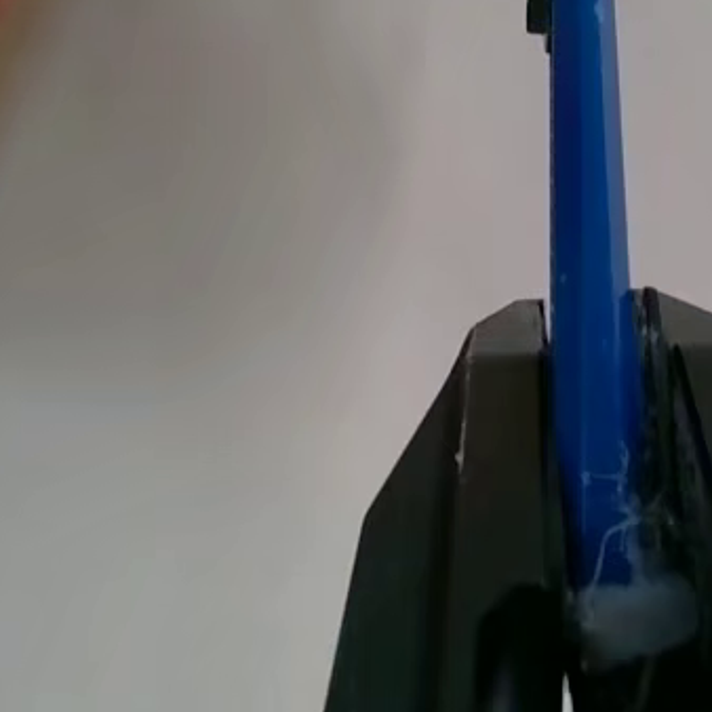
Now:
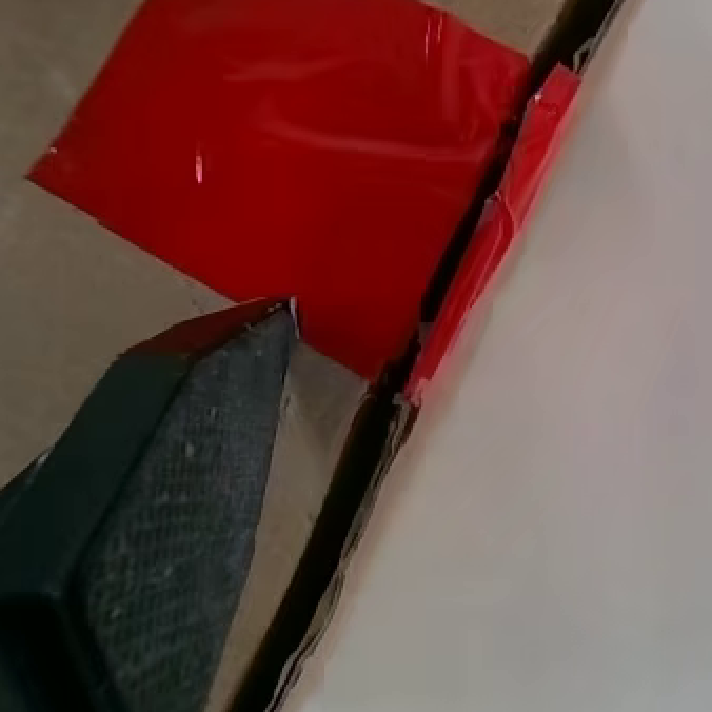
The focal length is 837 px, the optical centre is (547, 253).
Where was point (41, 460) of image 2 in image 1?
on the gripper
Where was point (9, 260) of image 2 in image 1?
out of view
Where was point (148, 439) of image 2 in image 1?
on the gripper
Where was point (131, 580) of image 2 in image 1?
on the gripper
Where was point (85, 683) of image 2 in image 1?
on the gripper
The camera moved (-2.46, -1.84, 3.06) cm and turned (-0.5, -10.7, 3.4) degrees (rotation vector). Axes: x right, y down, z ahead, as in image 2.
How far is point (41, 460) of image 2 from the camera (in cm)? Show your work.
Same point in image 1: it moves with the camera, so can't triangulate
Estimated depth ≈ 6.3 cm
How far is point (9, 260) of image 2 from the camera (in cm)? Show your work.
Same point in image 1: out of view, so can't triangulate
Estimated depth ≈ 10.9 cm
